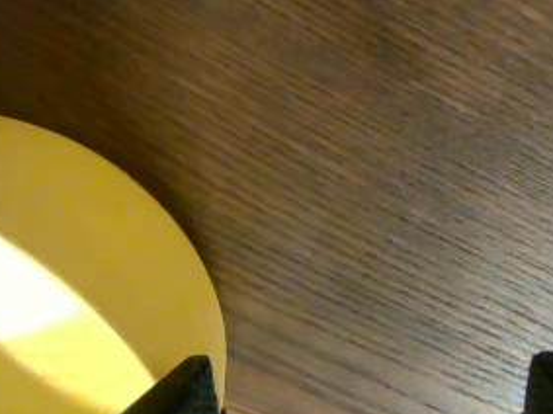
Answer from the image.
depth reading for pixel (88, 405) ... 17.6 cm.
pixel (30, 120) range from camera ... 14.5 cm.
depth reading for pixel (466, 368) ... 14.8 cm.
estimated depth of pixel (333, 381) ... 15.9 cm.
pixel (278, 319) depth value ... 15.4 cm.
